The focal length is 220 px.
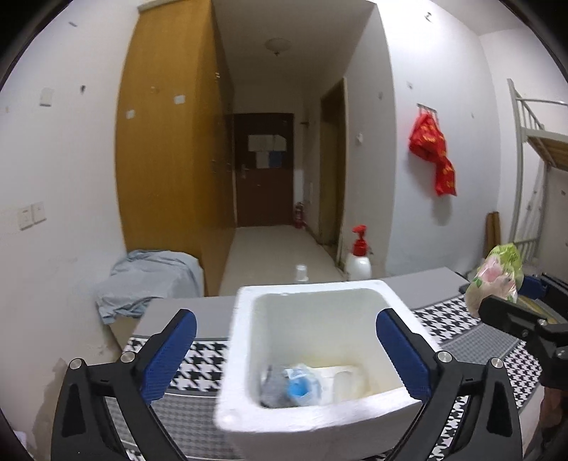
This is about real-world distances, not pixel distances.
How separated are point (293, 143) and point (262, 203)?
120.6 cm

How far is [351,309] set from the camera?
25.1 cm

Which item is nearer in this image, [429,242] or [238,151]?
[429,242]

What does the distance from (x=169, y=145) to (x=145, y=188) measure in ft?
1.031

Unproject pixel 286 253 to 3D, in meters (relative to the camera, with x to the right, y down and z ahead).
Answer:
(0.008, 0.085, 2.738)

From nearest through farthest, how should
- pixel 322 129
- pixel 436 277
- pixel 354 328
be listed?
pixel 354 328 < pixel 436 277 < pixel 322 129

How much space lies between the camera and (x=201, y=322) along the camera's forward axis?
0.416 meters

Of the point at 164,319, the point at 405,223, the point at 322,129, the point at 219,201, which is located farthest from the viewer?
the point at 322,129

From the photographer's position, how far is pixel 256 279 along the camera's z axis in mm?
2128

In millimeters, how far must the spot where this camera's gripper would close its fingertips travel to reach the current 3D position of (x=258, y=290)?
118

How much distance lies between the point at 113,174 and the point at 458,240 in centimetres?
275.0

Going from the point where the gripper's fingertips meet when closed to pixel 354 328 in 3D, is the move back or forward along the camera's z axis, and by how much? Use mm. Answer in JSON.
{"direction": "forward", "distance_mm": 129}

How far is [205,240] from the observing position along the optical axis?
1.483 m

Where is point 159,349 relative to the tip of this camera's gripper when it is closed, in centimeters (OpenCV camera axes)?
(-5.2, 0.8, -5.8)

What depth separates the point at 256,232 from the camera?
3581 millimetres

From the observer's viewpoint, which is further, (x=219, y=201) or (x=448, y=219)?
(x=219, y=201)

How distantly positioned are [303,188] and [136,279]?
10.542 feet

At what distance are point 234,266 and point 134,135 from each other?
1718 mm

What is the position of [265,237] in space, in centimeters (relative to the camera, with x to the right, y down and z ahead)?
(-31.8, -15.2, 335.7)

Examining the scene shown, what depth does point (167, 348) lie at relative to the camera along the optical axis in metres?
0.078

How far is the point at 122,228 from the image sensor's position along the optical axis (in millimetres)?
1199

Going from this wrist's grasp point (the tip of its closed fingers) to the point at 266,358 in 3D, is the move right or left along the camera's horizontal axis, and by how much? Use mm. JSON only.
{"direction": "left", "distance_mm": 24}

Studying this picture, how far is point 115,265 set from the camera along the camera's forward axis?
42.64 inches

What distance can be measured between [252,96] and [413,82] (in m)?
2.952

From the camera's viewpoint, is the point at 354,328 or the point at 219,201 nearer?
the point at 354,328

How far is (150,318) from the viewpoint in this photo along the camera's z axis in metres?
0.405

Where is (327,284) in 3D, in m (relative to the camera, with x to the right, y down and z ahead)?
(0.049, 0.045, 0.255)
